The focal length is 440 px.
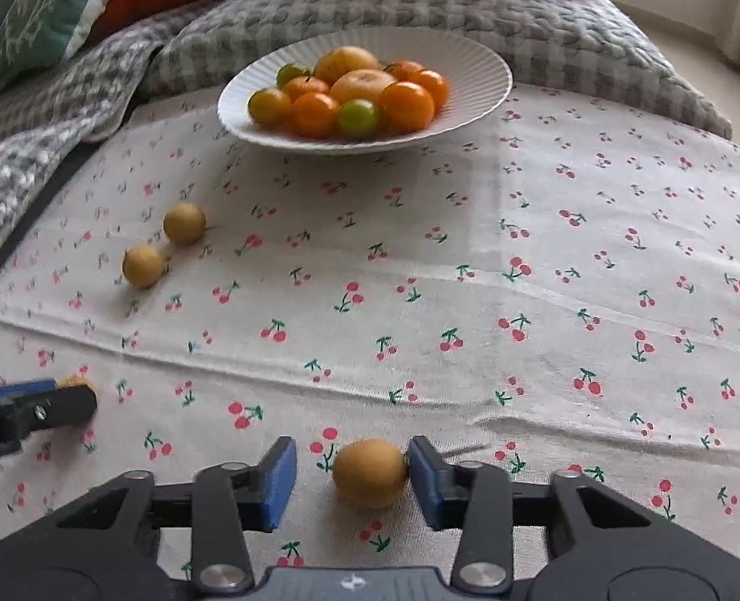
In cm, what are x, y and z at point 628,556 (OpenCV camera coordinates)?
(4.2, 3.9, 5.2)

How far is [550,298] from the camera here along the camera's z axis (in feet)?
0.692

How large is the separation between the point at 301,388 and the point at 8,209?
1.066 feet

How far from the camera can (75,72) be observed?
0.394 m

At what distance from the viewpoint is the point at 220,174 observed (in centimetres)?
30.5

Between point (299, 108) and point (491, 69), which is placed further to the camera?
point (491, 69)

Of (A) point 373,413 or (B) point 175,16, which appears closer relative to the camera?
(A) point 373,413

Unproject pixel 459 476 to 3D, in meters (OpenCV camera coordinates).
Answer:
(0.022, 0.041, 0.098)

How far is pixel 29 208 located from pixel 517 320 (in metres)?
0.402

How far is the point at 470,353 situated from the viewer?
19.5 cm

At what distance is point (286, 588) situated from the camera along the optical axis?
0.051m

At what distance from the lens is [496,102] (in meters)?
0.254

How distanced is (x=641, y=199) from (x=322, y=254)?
0.217m

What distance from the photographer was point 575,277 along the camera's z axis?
0.719 ft

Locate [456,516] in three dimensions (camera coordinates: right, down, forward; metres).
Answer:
(0.020, 0.048, 0.090)

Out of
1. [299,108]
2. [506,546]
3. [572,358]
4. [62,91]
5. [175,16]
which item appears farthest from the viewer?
[175,16]

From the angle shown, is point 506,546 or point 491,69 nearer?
point 506,546

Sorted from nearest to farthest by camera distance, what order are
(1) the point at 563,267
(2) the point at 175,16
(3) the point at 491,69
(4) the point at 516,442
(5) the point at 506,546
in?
(5) the point at 506,546, (4) the point at 516,442, (1) the point at 563,267, (3) the point at 491,69, (2) the point at 175,16

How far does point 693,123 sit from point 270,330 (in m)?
0.413

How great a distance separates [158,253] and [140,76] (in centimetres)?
27.7

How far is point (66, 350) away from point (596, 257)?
0.318 metres

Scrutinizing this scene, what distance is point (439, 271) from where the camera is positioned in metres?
0.225

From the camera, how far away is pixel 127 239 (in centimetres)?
27.7
